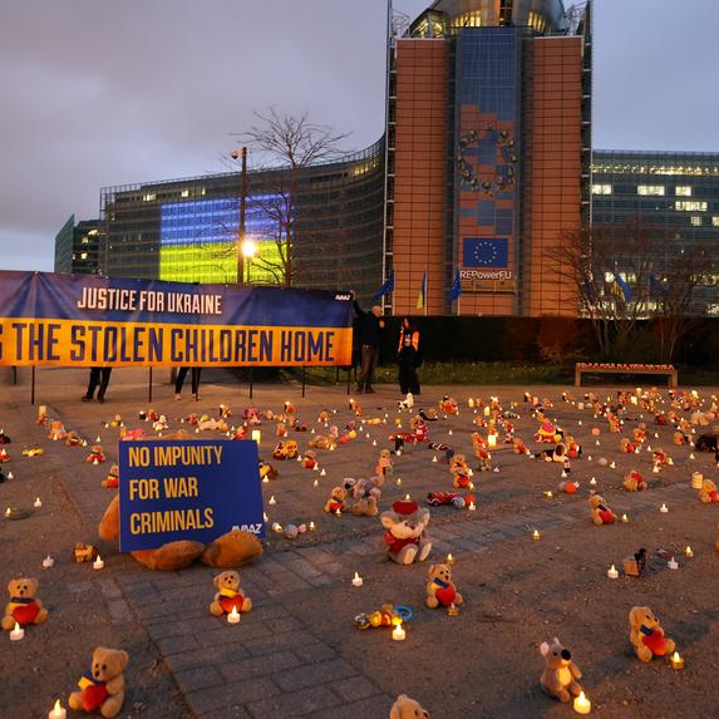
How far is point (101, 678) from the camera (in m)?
2.736
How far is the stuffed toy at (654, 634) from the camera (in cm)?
329.7
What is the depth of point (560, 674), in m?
2.889
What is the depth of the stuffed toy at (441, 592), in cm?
394.1
